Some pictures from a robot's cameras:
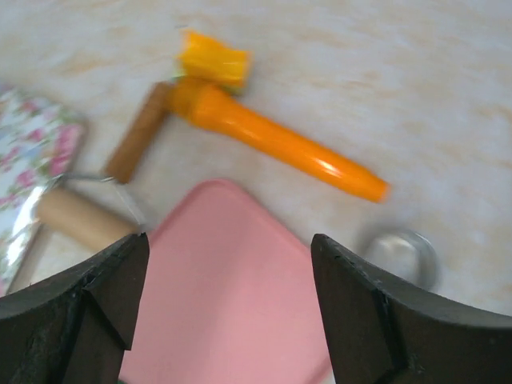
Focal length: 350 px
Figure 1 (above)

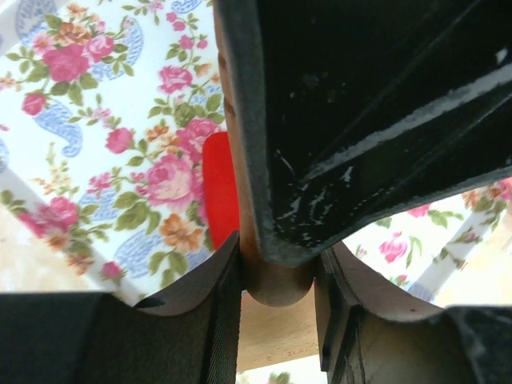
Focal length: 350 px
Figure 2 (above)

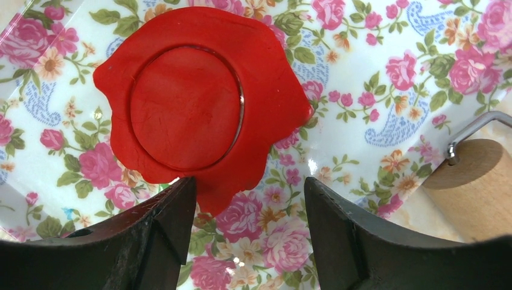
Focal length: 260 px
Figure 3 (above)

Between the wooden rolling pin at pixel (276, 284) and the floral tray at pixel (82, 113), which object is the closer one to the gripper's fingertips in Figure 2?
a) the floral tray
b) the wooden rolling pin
b
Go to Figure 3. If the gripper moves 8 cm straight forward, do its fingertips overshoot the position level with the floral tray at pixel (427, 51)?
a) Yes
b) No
a
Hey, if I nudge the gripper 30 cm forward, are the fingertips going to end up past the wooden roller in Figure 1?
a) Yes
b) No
a
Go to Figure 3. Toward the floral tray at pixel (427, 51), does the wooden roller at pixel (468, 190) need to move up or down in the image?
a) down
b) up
b
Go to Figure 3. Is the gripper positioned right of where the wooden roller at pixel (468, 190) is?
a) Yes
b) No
b
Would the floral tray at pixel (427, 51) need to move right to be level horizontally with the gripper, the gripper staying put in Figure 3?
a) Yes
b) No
b
